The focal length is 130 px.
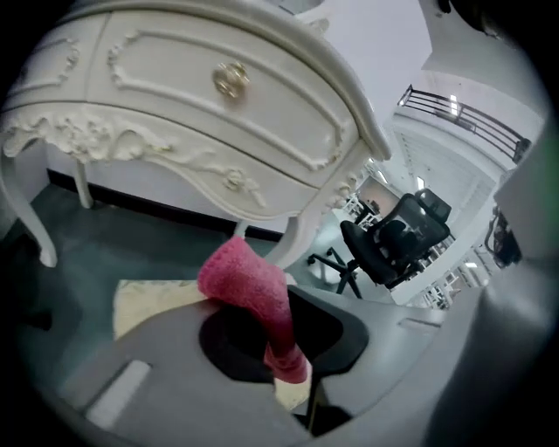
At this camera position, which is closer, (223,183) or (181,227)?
(223,183)

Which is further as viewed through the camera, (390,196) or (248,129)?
(390,196)

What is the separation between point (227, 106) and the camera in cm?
10.6

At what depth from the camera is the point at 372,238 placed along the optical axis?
42.10 inches

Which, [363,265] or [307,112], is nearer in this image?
[307,112]

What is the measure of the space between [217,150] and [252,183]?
62 millimetres

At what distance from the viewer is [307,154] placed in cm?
16.3

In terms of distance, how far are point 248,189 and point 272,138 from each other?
74 millimetres

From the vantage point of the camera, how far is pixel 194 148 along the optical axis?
0.13 meters

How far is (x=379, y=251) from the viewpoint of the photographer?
3.114 feet

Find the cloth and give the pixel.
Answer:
[248, 279]

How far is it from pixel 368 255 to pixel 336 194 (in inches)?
29.00

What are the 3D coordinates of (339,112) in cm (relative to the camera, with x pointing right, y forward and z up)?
(7.7, 13.1, 13.9)

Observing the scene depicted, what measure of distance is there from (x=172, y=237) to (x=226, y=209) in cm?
63.9

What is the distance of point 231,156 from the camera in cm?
14.6

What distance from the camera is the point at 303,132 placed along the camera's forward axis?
0.14 meters

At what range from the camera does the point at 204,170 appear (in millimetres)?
148

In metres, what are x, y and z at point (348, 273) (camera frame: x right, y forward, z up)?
(0.568, 0.951, -0.433)

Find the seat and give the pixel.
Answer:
(149,300)
